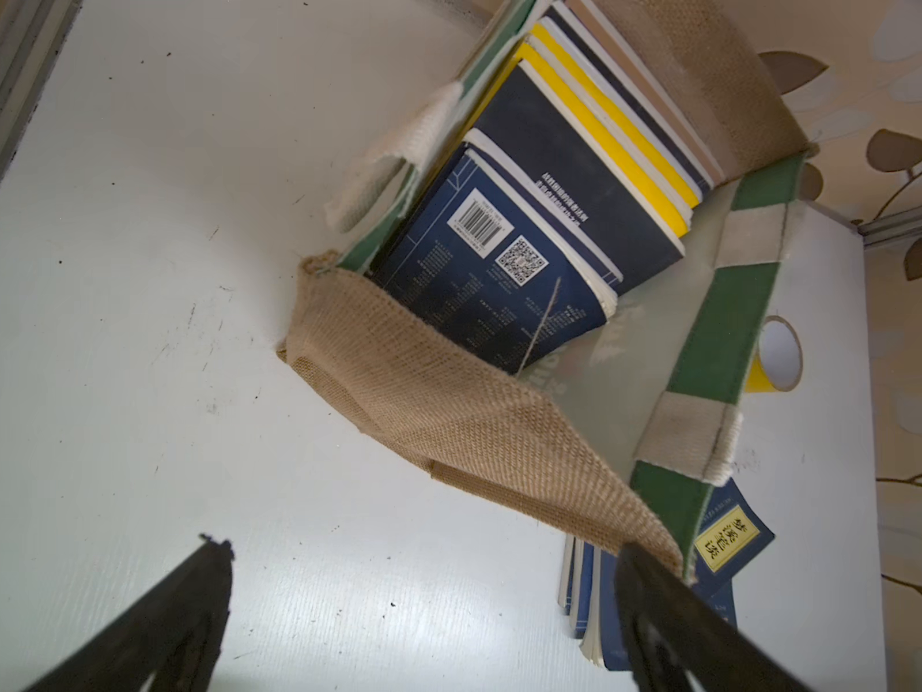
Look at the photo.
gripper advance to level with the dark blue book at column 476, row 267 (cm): 18.8
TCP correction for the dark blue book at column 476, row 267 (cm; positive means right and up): (3.6, 1.5)
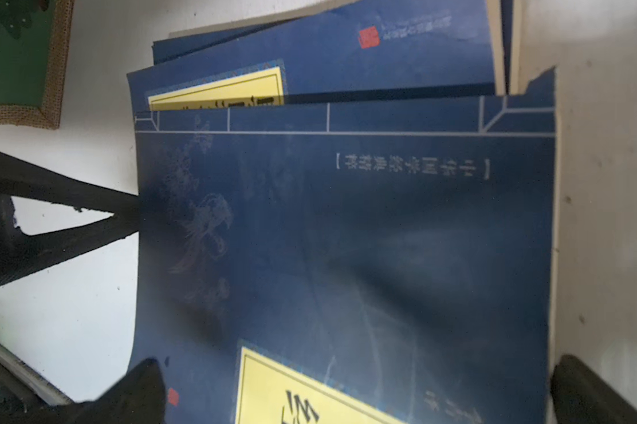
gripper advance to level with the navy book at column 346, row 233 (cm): 3.5
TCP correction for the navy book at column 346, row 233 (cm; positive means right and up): (-0.2, 1.7)
